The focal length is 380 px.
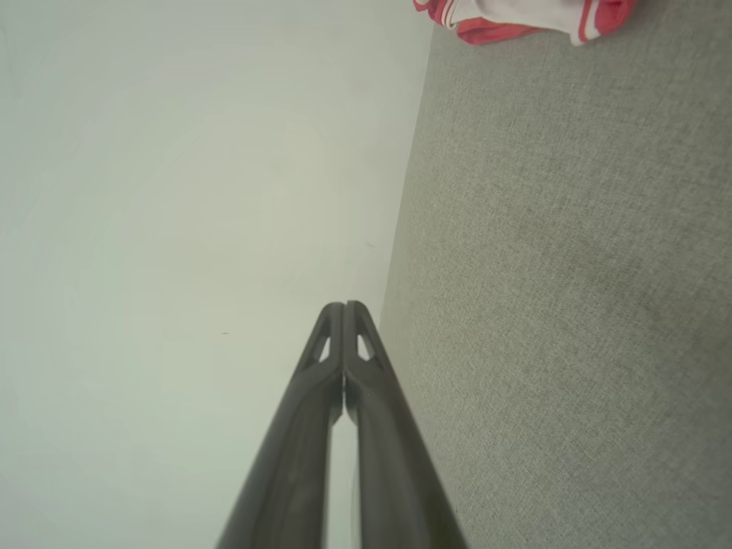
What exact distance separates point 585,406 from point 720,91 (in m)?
0.131

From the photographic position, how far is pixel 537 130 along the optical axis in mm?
223

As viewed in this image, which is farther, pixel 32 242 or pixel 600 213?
pixel 32 242

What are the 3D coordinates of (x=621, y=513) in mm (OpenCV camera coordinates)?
(105, 98, 144)

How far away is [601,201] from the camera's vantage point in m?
0.174

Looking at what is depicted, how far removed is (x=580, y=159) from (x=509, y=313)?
91 mm

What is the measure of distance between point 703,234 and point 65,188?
0.637 metres

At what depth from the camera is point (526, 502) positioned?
0.639ft

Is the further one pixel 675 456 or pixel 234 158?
pixel 234 158

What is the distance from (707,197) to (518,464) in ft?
0.517

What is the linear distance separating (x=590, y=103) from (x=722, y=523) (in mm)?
180

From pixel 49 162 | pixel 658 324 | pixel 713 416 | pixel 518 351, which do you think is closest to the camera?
pixel 713 416

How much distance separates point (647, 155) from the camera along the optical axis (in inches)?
6.07

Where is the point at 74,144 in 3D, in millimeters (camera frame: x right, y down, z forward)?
(-375, -168, 477)

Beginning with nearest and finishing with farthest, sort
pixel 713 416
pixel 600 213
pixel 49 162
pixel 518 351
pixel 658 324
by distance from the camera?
pixel 713 416
pixel 658 324
pixel 600 213
pixel 518 351
pixel 49 162

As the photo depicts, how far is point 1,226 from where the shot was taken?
1.593ft

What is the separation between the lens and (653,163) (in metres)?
0.151

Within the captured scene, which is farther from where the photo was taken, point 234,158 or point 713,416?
point 234,158

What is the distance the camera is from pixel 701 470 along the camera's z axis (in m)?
0.120

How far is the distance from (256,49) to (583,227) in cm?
47.2

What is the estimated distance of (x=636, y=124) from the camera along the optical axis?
161 mm

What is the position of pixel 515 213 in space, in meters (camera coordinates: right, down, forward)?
(0.092, -0.038, 0.235)

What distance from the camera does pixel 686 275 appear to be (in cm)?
13.4
